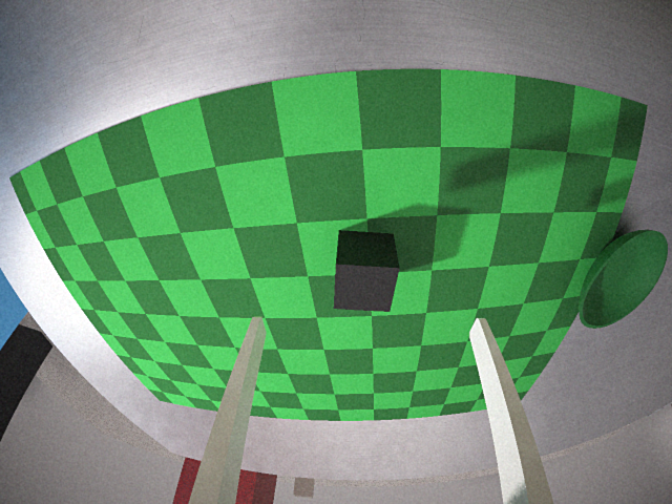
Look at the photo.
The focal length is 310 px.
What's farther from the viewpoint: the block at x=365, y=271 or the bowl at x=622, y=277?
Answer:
The bowl.
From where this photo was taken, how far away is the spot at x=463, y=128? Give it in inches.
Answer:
About 4.8 inches.
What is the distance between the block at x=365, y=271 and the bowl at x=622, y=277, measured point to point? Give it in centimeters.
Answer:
About 20.9 centimeters.
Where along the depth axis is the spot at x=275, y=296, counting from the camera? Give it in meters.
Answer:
About 0.191 meters.
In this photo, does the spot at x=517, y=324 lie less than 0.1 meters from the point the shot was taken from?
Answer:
No.
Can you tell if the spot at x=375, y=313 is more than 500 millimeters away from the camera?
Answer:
No.
